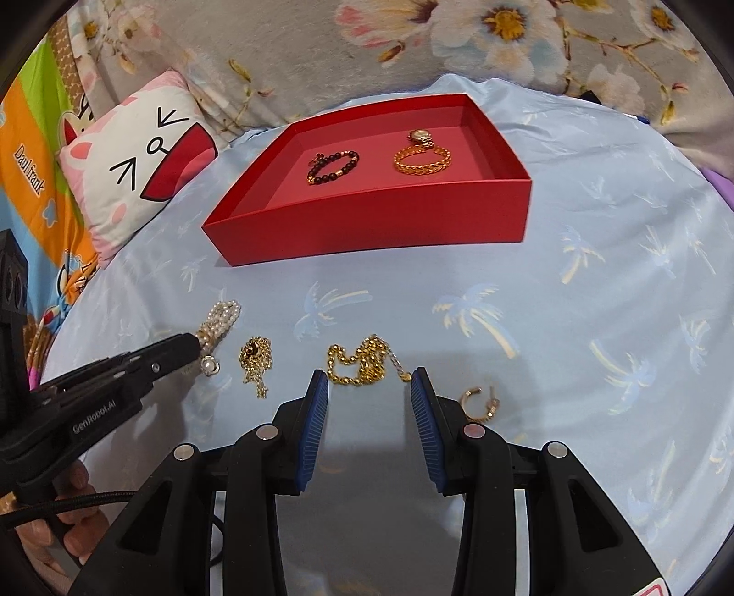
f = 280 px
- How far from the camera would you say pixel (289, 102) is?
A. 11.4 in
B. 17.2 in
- B.
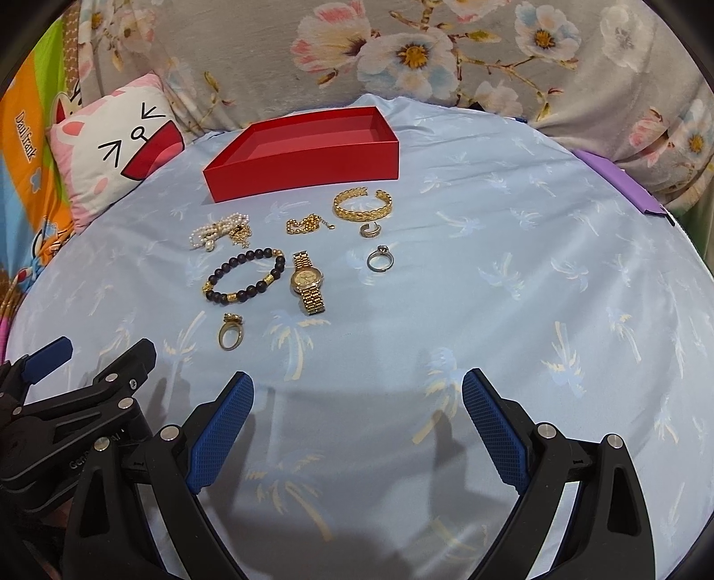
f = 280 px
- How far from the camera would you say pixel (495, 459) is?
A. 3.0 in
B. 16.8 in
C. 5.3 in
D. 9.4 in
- A.
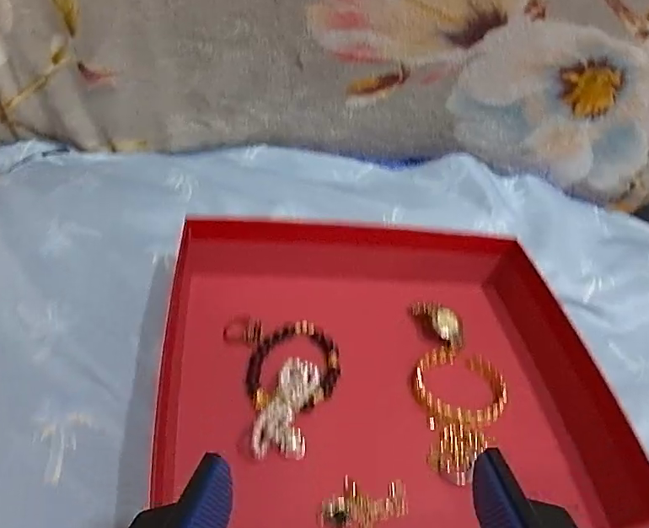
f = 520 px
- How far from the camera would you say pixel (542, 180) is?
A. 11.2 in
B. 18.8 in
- B.
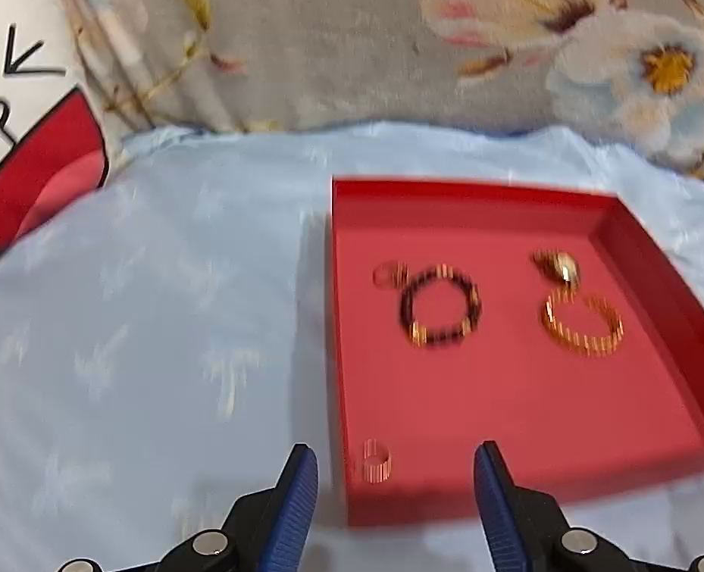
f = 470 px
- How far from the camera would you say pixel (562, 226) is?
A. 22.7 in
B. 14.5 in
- B.
